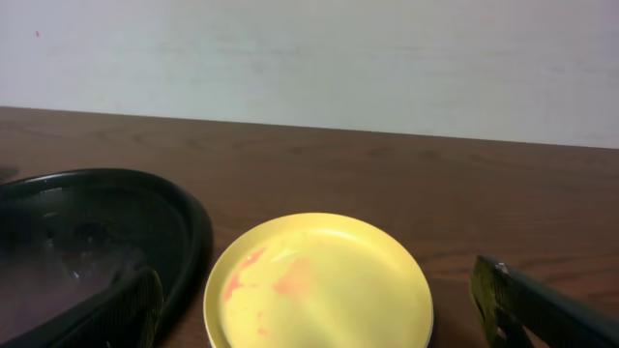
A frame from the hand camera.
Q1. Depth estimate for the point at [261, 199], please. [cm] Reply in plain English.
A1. The point at [261, 199] lies at roughly 42.0 cm from the camera.

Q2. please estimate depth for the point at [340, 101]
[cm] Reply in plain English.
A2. From the viewpoint of this photo, the point at [340, 101] is 59.7 cm away.

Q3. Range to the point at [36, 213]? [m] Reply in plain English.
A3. Measured from the camera, the point at [36, 213] is 0.384 m away.

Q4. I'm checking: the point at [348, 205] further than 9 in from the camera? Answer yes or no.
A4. yes

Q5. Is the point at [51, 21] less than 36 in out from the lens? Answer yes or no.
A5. yes

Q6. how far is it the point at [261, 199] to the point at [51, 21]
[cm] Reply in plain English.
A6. Measured point to point, the point at [261, 199] and the point at [51, 21] are 58.6 cm apart.

